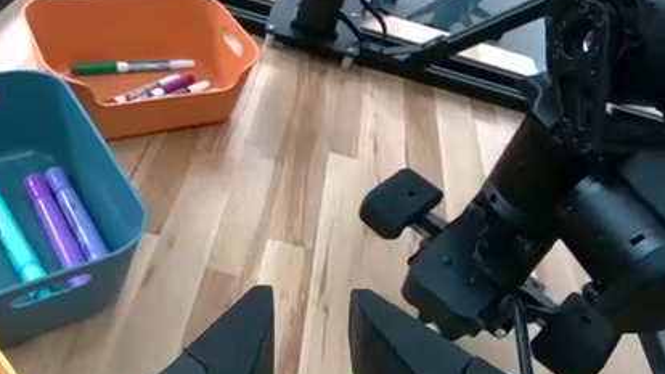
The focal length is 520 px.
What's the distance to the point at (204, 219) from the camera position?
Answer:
44.9cm.
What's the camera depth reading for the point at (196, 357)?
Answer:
6.9cm.
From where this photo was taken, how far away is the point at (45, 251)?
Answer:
36.8cm.
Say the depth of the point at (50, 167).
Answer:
42.8cm.
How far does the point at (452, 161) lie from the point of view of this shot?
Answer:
62.8cm.
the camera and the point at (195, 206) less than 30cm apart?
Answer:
Nope.
